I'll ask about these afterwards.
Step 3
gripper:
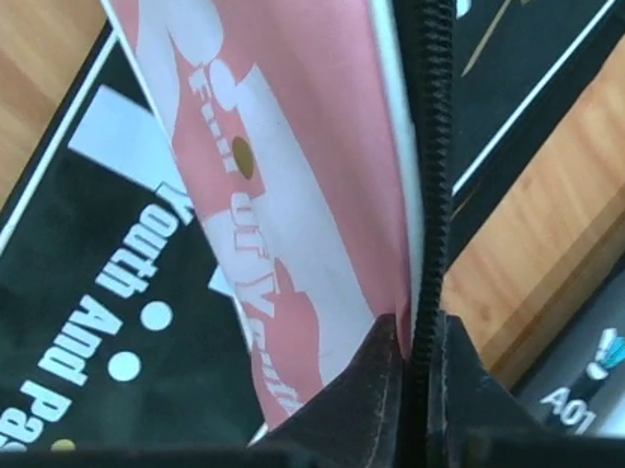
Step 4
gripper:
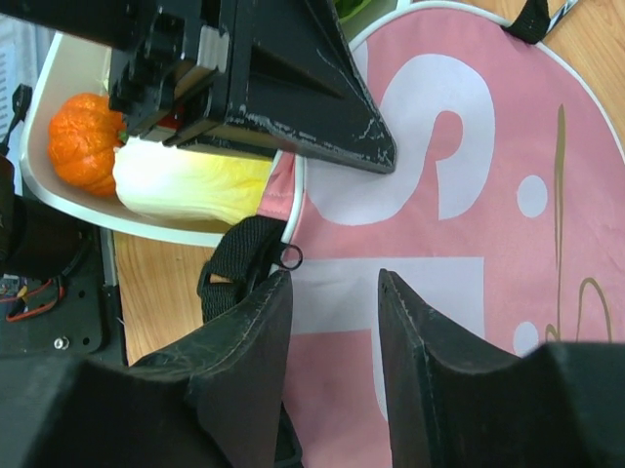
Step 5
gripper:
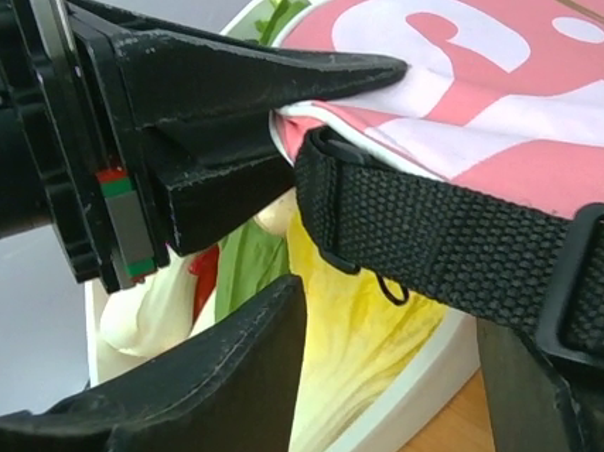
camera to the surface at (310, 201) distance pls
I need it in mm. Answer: about 132 mm
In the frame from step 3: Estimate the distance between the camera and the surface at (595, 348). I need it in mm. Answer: about 342 mm
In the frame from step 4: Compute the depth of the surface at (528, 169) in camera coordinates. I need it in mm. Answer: about 207 mm
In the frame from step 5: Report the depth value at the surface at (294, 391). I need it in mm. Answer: about 135 mm
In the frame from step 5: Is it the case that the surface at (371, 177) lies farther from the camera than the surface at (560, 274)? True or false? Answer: true
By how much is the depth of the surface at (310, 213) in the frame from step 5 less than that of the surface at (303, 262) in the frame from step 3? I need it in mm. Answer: 36 mm
